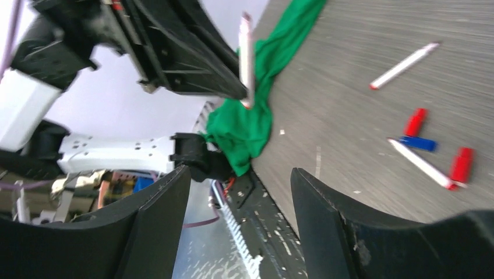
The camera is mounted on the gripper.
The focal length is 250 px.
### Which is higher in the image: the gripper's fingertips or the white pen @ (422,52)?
The white pen @ (422,52) is higher in the image.

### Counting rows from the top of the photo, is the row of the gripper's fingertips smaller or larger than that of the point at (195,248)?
The row number is smaller for the gripper's fingertips.

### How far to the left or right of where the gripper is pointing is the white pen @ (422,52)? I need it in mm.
Something like 218 mm right.

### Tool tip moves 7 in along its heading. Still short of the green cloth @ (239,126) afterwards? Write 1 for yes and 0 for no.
1

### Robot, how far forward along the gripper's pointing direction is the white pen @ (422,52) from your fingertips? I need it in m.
The white pen @ (422,52) is 0.192 m ahead.

